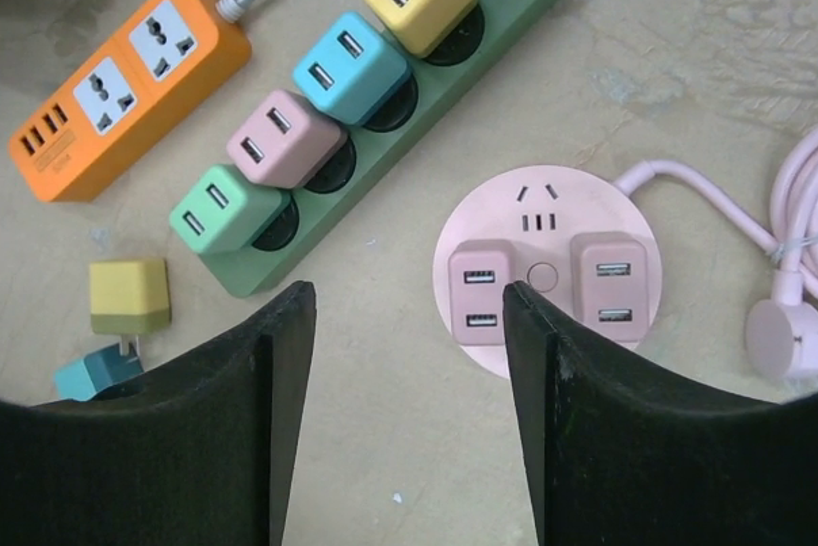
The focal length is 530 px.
Question: After rotating the frame by 180°, which direction from the round pink socket at (x=535, y=207), left or right, would you look to find the orange power strip at (x=175, y=52)?
(A) right
(B) left
Answer: (A)

Question: If the camera panned left, would the orange power strip at (x=175, y=52)'s distance from the centre of the view grow?
(A) yes
(B) no
Answer: (B)

